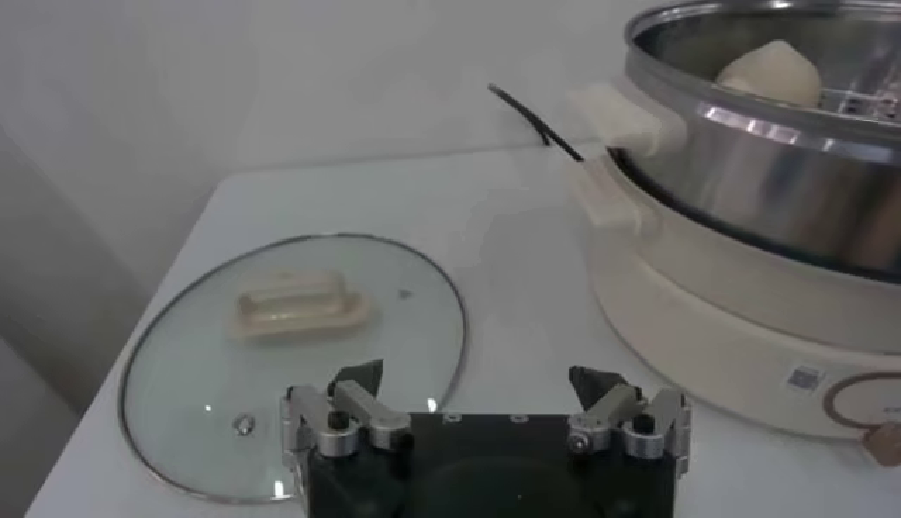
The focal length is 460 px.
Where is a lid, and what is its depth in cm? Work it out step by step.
Position in the image: (368, 303)
Endpoints: (135, 451), (441, 270)
Apparent span = √((441 − 135)² + (451 − 270)²) = 356 px
Actual span ≈ 28.6 cm
Depth = focal length × actual span ÷ apparent span = 460 × 28.6 ÷ 356 = 37.0 cm
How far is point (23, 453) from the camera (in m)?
0.649
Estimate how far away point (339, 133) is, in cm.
62.8
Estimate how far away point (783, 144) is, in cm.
23.7
